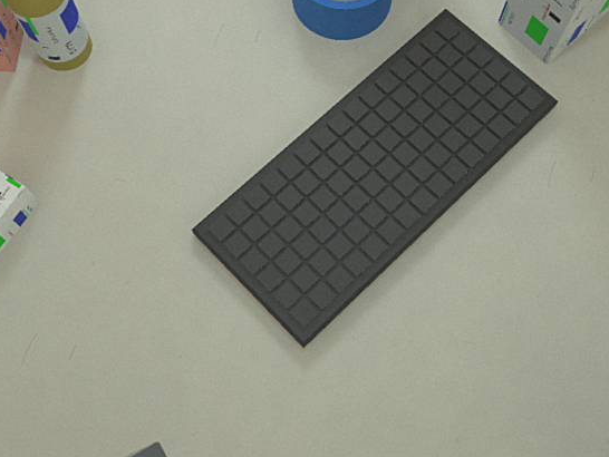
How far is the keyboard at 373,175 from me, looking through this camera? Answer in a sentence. The photo places the keyboard at 373,175 at a depth of 25.5 inches.
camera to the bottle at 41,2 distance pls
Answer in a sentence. The bottle at 41,2 appears at a camera distance of 24.0 inches.
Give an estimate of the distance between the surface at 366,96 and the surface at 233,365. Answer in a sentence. The Euclidean distance from the surface at 366,96 to the surface at 233,365 measures 9.8 inches.
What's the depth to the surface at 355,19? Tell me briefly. The surface at 355,19 is at a depth of 26.8 inches.
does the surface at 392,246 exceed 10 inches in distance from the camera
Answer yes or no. yes
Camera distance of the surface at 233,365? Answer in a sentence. The camera is separated from the surface at 233,365 by 24.3 inches.
